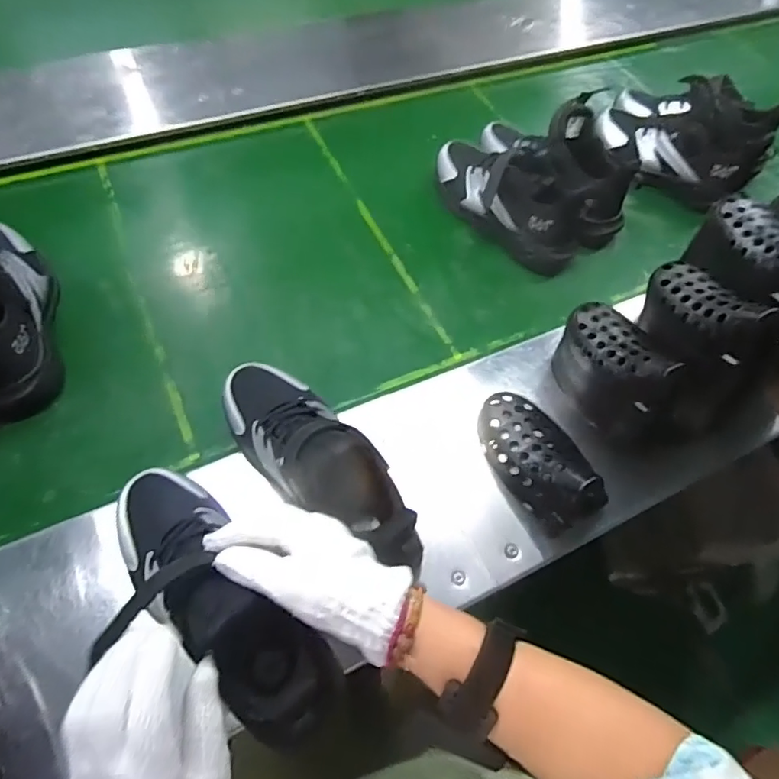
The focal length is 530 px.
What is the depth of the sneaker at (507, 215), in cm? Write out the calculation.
Edge pixels: (442, 145), (577, 248)
Physical size parallel to the image plane: about 24.3 cm
Size in pixels = sqrt((577 - 442)^2 + (248 - 145)^2) = 170 px
Depth = focal length * physical size / size in pixels = 530 * 24.3 / 170 = 75.8 cm
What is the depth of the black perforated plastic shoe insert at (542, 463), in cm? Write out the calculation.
Edge pixels: (488, 397), (583, 519)
Physical size parallel to the image plane: about 16.3 cm
Size in pixels = sqrt((583 - 488)^2 + (519 - 397)^2) = 155 px
Depth = focal length * physical size / size in pixels = 530 * 16.3 / 155 = 55.7 cm
